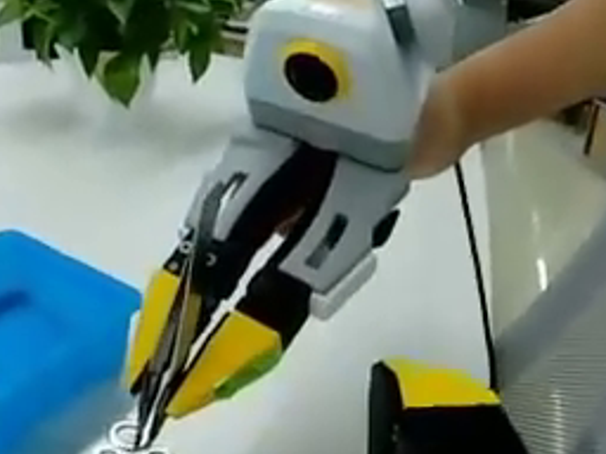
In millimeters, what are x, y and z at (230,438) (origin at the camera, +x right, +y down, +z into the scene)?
(-33, 122, 267)

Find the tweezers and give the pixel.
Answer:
(171, 327)

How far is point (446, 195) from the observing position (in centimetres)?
75.4

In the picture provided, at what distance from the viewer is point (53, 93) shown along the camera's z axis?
0.888m

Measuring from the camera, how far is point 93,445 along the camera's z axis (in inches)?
9.18

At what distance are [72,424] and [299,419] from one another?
13.3cm

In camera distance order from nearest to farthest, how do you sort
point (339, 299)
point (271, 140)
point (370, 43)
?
point (370, 43), point (339, 299), point (271, 140)

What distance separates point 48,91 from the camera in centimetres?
89.7

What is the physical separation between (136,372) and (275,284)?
0.062 m

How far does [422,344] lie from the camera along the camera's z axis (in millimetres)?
395

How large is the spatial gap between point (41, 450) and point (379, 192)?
0.208 metres

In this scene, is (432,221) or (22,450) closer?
(22,450)

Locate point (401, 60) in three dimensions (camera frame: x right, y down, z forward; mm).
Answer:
(40, -60, 181)

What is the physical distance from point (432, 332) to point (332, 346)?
0.316 ft

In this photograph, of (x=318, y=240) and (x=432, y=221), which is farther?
(x=432, y=221)

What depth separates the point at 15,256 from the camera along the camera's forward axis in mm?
306

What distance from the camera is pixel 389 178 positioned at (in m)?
0.208

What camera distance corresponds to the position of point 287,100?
19.6 centimetres
